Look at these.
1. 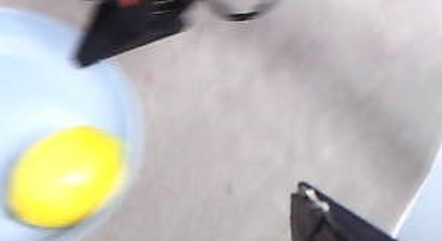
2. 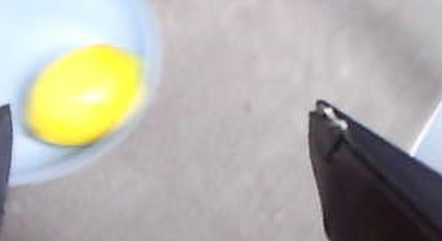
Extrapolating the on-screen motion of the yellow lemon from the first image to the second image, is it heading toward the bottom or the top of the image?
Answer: the top
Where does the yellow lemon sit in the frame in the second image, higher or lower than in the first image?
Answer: higher
